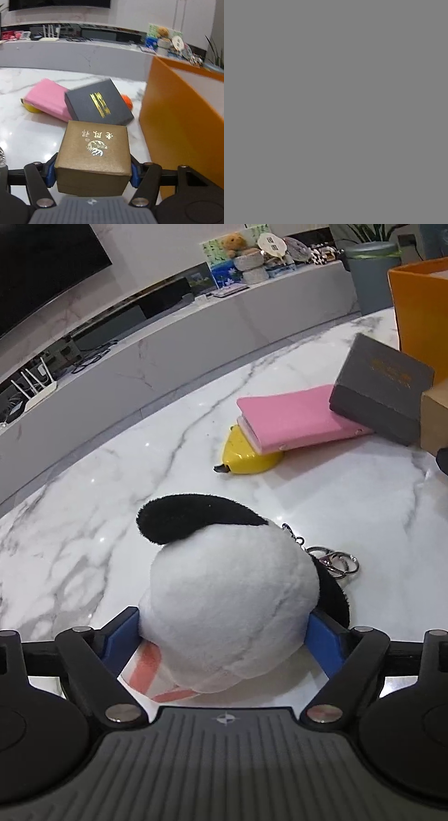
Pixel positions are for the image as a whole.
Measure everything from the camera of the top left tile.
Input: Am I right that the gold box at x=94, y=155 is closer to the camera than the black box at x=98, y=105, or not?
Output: yes
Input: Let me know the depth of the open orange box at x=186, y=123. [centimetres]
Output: Roughly 13.9 centimetres.
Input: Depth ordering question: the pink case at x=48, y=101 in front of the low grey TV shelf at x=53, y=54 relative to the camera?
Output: yes
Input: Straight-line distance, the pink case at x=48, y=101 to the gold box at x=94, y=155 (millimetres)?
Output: It comes to 170 millimetres.
